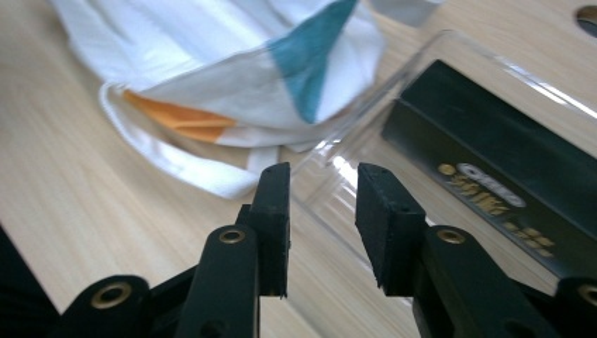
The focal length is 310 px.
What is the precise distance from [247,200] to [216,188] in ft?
0.115

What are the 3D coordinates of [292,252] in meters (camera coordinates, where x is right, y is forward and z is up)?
(-0.004, 0.220, -0.060)

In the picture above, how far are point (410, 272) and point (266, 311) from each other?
15.4cm

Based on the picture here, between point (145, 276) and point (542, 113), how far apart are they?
1.144 feet

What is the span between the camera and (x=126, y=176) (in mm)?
245

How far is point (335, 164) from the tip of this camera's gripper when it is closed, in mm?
137

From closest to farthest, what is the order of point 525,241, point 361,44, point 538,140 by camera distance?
point 538,140, point 525,241, point 361,44

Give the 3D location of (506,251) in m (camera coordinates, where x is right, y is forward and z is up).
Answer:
(0.149, 0.218, -0.059)

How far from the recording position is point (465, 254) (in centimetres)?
6.4

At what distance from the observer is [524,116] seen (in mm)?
192

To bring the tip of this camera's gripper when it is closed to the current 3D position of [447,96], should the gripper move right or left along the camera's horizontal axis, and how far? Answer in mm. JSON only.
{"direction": "right", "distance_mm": 89}

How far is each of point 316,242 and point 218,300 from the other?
0.176 meters

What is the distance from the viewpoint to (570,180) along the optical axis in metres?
0.176

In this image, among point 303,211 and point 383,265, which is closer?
point 383,265

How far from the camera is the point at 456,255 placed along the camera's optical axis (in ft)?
0.208

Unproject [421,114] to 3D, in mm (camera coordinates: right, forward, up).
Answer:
(80, 196, 35)

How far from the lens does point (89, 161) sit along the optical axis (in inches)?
9.87

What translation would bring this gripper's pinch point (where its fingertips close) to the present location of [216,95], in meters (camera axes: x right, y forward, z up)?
(-0.060, 0.080, 0.053)

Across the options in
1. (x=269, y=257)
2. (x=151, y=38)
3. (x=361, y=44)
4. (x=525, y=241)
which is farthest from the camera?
(x=151, y=38)

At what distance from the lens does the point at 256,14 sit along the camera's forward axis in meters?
0.315

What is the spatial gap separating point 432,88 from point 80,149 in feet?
0.917

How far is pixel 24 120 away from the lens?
0.268 meters

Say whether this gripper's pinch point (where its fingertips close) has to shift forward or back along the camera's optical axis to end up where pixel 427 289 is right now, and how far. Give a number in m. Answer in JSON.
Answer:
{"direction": "back", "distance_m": 0.043}

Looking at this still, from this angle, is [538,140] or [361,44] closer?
[538,140]

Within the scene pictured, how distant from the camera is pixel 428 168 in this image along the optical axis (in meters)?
0.230

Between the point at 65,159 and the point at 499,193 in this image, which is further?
the point at 65,159

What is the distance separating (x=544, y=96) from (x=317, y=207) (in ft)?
0.758
